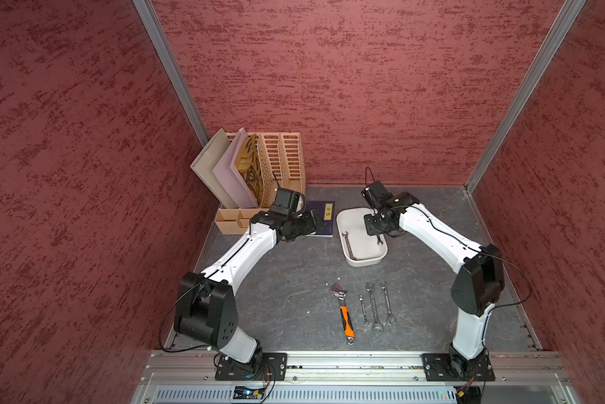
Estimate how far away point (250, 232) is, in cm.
56.9
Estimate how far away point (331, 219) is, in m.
1.094
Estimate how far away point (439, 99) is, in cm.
93.4
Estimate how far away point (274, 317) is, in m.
0.847
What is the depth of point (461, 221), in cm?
111.3
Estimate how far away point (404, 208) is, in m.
0.608
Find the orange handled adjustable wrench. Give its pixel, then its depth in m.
(337, 291), 0.897 m
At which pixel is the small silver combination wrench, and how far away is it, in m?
(366, 321), 0.841 m
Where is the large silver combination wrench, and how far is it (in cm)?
(378, 328), 82.7 cm
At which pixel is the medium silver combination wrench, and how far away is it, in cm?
(391, 319), 84.4 cm
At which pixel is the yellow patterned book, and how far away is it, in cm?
(249, 165), 100.9 cm
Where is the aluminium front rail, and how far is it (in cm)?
(531, 366), 77.4 cm
